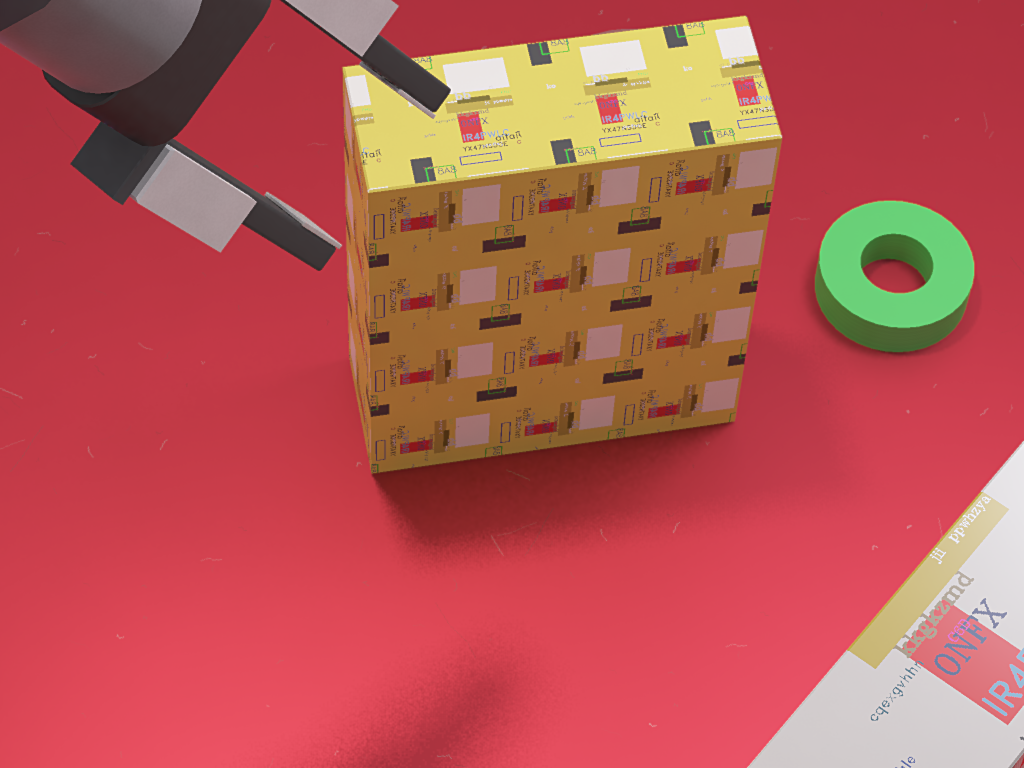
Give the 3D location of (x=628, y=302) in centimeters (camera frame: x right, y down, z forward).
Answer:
(4.6, -3.2, 126.8)

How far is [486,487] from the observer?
1339 millimetres

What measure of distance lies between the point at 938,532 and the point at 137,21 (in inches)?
20.53

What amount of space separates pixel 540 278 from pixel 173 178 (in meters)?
0.27

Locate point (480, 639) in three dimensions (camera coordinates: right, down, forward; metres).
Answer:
(-0.013, 0.104, 1.300)

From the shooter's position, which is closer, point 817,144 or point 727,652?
point 727,652

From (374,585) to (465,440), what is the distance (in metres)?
0.07

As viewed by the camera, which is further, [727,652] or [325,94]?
[325,94]

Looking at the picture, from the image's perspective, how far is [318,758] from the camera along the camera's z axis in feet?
4.16

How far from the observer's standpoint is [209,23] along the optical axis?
3.191 feet

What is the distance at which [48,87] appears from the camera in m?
1.45

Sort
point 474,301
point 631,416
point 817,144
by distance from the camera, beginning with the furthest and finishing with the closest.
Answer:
1. point 817,144
2. point 631,416
3. point 474,301

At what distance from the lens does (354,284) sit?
129.1 cm

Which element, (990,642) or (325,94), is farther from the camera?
(325,94)

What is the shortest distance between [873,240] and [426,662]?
280mm

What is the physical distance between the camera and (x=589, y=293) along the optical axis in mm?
1257

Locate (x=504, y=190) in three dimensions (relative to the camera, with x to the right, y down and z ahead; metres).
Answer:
(-0.003, -0.072, 1.189)

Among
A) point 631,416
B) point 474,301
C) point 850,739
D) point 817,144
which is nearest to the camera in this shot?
point 850,739

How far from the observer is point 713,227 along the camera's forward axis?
1.24 m

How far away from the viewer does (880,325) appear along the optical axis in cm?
136.8

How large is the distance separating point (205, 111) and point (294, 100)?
0.04 m

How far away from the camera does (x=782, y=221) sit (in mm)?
1420

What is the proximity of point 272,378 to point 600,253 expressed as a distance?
196mm
